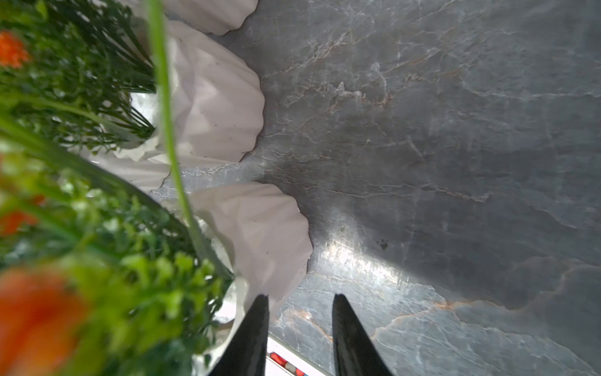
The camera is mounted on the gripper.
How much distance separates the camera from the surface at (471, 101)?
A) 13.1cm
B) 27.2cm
A
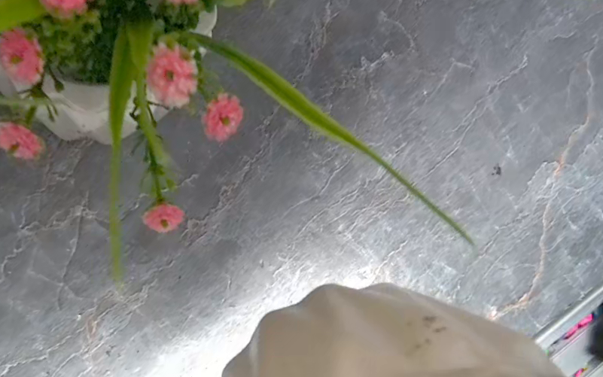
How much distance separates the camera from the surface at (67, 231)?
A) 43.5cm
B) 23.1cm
B
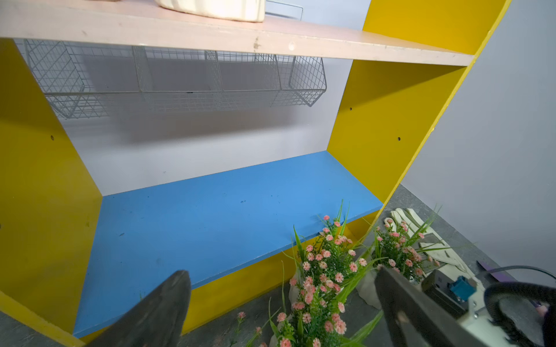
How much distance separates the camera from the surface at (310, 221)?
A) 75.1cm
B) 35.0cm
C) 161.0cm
B
